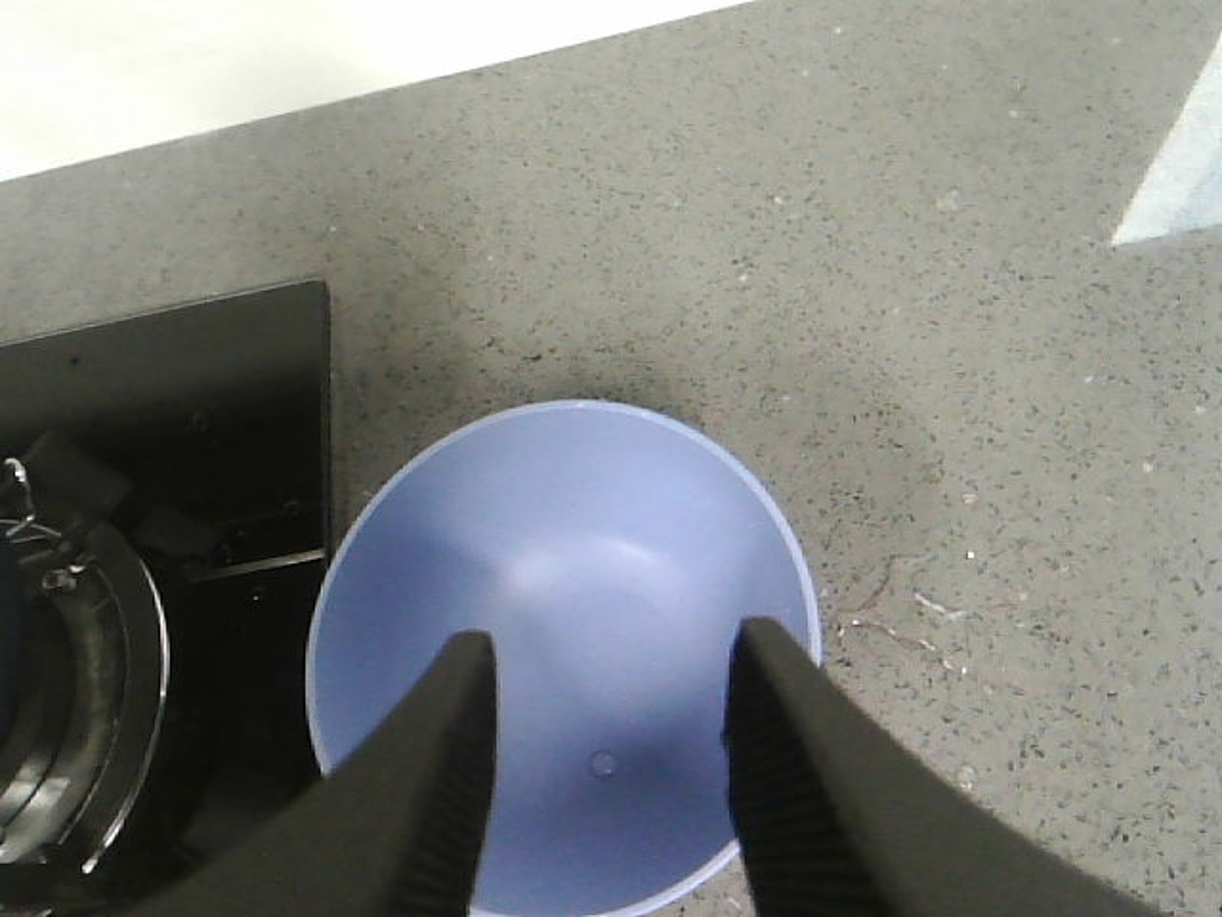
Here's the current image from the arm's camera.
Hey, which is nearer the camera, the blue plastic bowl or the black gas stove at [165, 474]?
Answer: The blue plastic bowl is nearer the lens.
